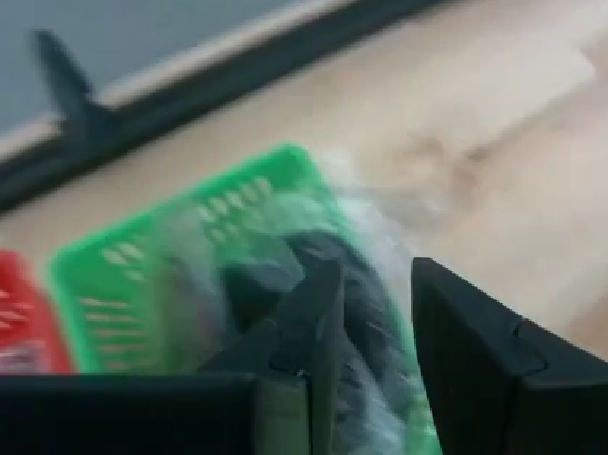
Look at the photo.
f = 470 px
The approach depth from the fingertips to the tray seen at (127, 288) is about 3.8in.
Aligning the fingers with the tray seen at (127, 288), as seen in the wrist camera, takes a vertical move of 2.4in down.
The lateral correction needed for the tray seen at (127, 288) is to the left.
